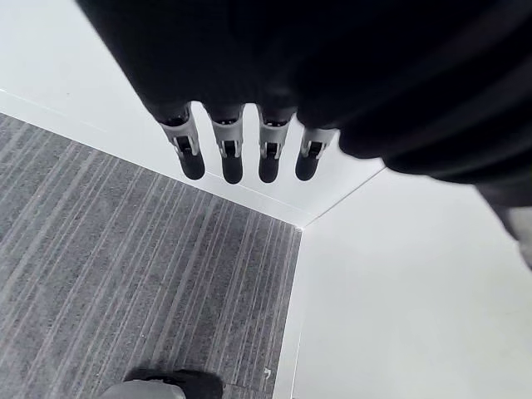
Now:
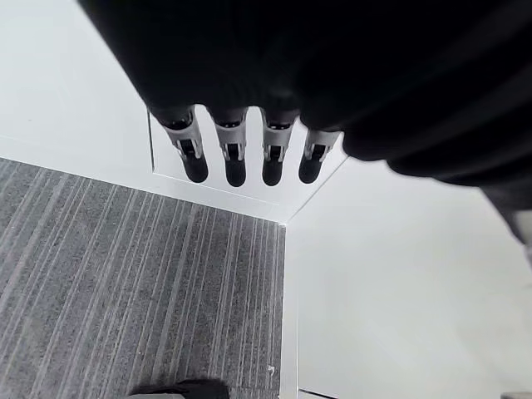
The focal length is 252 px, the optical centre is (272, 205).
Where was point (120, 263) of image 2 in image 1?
[136, 246]
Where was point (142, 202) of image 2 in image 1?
[164, 187]
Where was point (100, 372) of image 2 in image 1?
[102, 349]
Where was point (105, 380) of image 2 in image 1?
[107, 357]
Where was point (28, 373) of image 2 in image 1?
[35, 340]
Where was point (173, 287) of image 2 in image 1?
[183, 276]
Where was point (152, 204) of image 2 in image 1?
[174, 191]
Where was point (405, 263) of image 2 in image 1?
[429, 300]
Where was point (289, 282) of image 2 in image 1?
[298, 288]
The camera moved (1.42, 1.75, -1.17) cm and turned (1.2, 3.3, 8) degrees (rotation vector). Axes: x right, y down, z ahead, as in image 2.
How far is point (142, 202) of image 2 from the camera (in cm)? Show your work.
Same point in image 1: (164, 187)
Lens distortion: small
With the camera's turn undone = (164, 187) rotated by (-1.2, -3.3, -8) degrees = (145, 208)
Shift in y = 208 − 202 = 6 px, too small to triangulate
Depth by eye ≈ 67.6 cm
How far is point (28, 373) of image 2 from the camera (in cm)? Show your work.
Same point in image 1: (35, 340)
Lens distortion: too large to triangulate
Depth by eye ≈ 46.4 cm
